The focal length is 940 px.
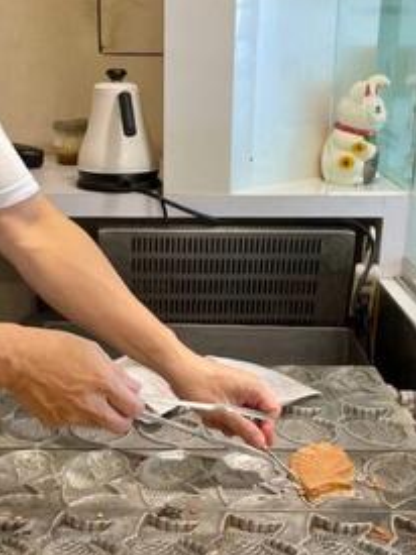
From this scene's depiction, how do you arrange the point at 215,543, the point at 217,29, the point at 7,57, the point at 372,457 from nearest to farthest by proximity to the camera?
the point at 215,543 < the point at 372,457 < the point at 217,29 < the point at 7,57

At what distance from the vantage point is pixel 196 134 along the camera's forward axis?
1.93 m

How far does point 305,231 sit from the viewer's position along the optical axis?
1926 millimetres

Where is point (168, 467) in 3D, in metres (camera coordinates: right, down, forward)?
(-0.06, 0.27, 1.29)

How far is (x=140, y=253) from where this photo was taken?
6.28 ft

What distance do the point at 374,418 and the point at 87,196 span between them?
822mm

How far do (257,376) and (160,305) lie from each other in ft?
1.55

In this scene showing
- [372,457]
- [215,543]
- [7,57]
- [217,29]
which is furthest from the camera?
[7,57]

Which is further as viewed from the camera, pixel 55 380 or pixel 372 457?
pixel 372 457

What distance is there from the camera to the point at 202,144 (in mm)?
1937

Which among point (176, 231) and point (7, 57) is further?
point (7, 57)

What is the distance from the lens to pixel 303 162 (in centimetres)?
210

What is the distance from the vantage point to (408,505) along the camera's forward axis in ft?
3.89

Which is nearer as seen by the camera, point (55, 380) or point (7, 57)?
point (55, 380)

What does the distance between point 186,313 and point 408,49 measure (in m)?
0.76

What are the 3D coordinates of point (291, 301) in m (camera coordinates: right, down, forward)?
(0.17, 0.05, 1.94)

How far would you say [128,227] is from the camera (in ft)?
6.33

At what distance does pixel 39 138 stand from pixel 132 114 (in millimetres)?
471

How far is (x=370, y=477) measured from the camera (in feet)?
4.12

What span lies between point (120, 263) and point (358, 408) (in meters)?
0.66

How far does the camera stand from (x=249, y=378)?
4.59ft

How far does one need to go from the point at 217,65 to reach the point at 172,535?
1.08m

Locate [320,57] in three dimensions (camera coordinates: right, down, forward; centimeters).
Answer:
(24, -47, 209)
